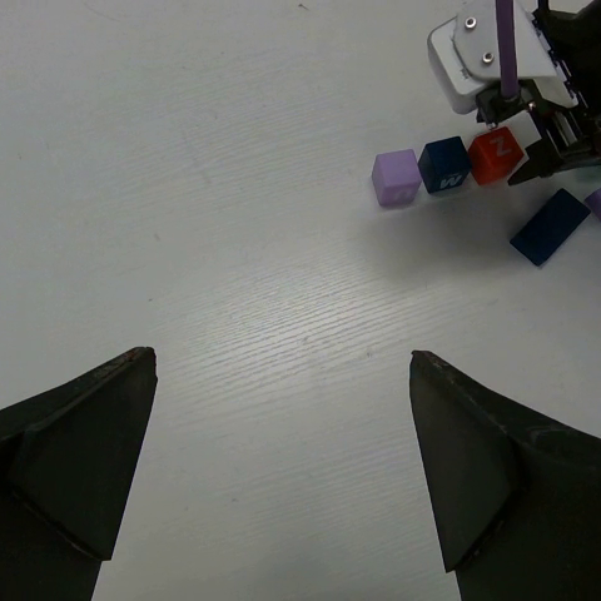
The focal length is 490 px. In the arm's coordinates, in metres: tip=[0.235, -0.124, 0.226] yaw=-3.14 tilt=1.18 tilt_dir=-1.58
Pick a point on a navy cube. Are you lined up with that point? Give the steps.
Navy cube: pixel (445, 163)
Spot straight below the gripper: (284, 416)
Gap right in the picture ~ 0.122 m
Gap up in the picture ~ 0.187 m
Picture right, in the arm's axes = (cos(yaw), sin(yaw)) = (cos(-3.14), sin(-3.14)) = (-1.000, -0.002)
Picture up, in the arm's axes = (-sin(yaw), cos(yaw)) = (0.002, -1.000)
Move = gap right * picture right + gap up * picture up = 0.122 * (-1.000, -0.002) + 0.187 * (0.002, -1.000) = (-0.122, -0.187) m
Target = tip + move = (0.235, -0.124) + (-0.122, -0.187) = (0.113, -0.311) m
Distance to move = sqrt((-0.122)**2 + (-0.187)**2) = 0.223 m
Lined up (within 0.02 m)? 0.223 >= 0.02, so no
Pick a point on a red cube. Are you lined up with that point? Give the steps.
Red cube: pixel (495, 153)
Spot straight below the gripper: (284, 416)
Gap right in the picture ~ 0.162 m
Gap up in the picture ~ 0.196 m
Picture right, in the arm's axes = (cos(yaw), sin(yaw)) = (cos(-3.14), sin(-3.14)) = (-1.000, -0.002)
Picture up, in the arm's axes = (-sin(yaw), cos(yaw)) = (0.002, -1.000)
Move = gap right * picture right + gap up * picture up = 0.162 * (-1.000, -0.002) + 0.196 * (0.002, -1.000) = (-0.162, -0.196) m
Target = tip + move = (0.235, -0.124) + (-0.162, -0.196) = (0.073, -0.320) m
Distance to move = sqrt((-0.162)**2 + (-0.196)**2) = 0.254 m
Lined up (within 0.02 m)? 0.254 >= 0.02, so no
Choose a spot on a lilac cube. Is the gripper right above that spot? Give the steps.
Lilac cube: pixel (397, 175)
Spot straight below the gripper: (284, 416)
Gap right in the picture ~ 0.085 m
Gap up in the picture ~ 0.176 m
Picture right, in the arm's axes = (cos(yaw), sin(yaw)) = (cos(-3.14), sin(-3.14)) = (-1.000, -0.002)
Picture up, in the arm's axes = (-sin(yaw), cos(yaw)) = (0.002, -1.000)
Move = gap right * picture right + gap up * picture up = 0.085 * (-1.000, -0.002) + 0.176 * (0.002, -1.000) = (-0.085, -0.176) m
Target = tip + move = (0.235, -0.124) + (-0.085, -0.176) = (0.150, -0.300) m
Distance to move = sqrt((-0.085)**2 + (-0.176)**2) = 0.195 m
Lined up (within 0.02 m)? 0.195 >= 0.02, so no
